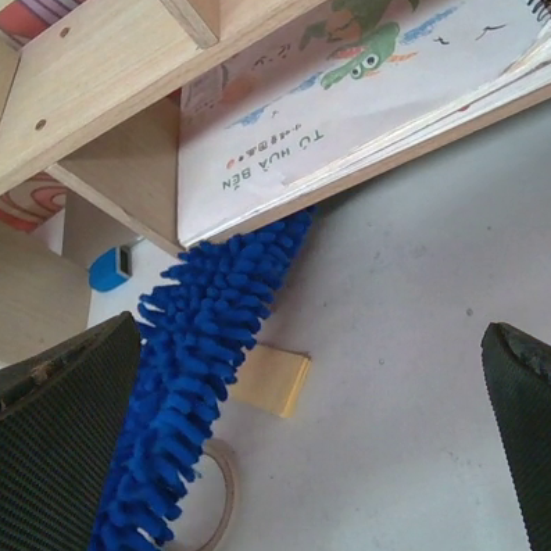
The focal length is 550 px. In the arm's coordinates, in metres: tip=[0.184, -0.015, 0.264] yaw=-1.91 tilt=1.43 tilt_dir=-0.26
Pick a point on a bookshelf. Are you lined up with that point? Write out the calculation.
Bookshelf: pixel (72, 106)
Spot straight below the gripper: (514, 482)
Offset right in the picture ≈ -0.170 m
Offset up in the picture ≈ 0.185 m
Picture right, in the arm's axes = (cos(yaw), sin(yaw)) = (cos(-1.91), sin(-1.91)) = (-0.333, -0.943)
Picture up, in the arm's axes = (-sin(yaw), cos(yaw)) = (0.943, -0.333)
Move = offset right × picture right + offset up × picture up = -0.170 × (-0.333, -0.943) + 0.185 × (0.943, -0.333) = (0.231, 0.099) m
Target = tip + move = (0.184, -0.015) + (0.231, 0.099) = (0.415, 0.084) m
Distance to move = √(0.231² + 0.099²) = 0.251 m
Lined up (within 0.02 m)? 0.251 ≥ 0.02, so no
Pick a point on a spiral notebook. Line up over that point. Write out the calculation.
Spiral notebook: pixel (471, 22)
Spot straight below the gripper: (514, 482)
Offset right in the picture ≈ 0.046 m, ignoring height (the point only appears left of the landing spot because of the viewpoint)
Offset up in the picture ≈ 0.248 m
Picture right, in the arm's axes = (cos(yaw), sin(yaw)) = (cos(-1.91), sin(-1.91)) = (-0.333, -0.943)
Picture up, in the arm's axes = (-sin(yaw), cos(yaw)) = (0.943, -0.333)
Move = offset right × picture right + offset up × picture up = 0.046 × (-0.333, -0.943) + 0.248 × (0.943, -0.333) = (0.219, -0.126) m
Target = tip + move = (0.184, -0.015) + (0.219, -0.126) = (0.403, -0.141) m
Distance to move = √(0.219² + (-0.126)²) = 0.253 m
Lined up to begin with (within 0.02 m)? 0.253 ≥ 0.02, so no
